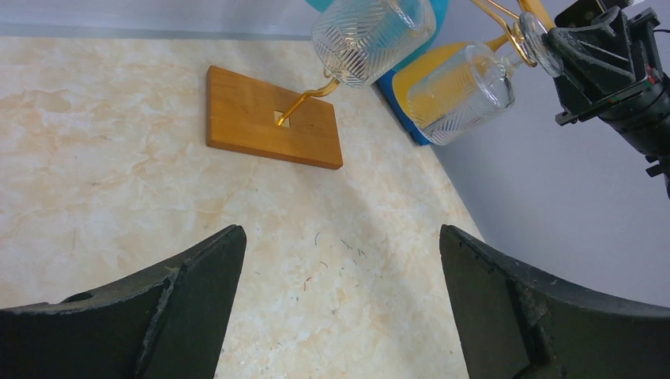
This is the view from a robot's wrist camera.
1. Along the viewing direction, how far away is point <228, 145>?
17.6 in
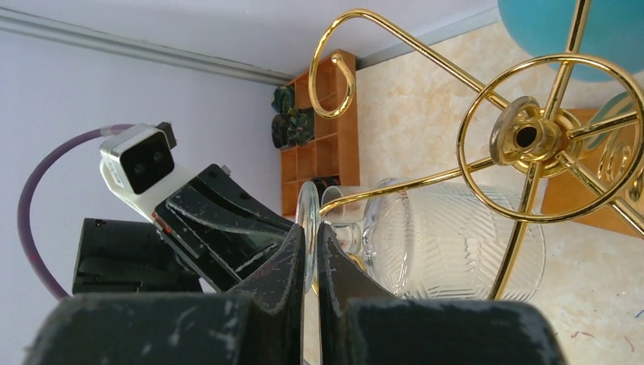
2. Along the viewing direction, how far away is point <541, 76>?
15.7 in
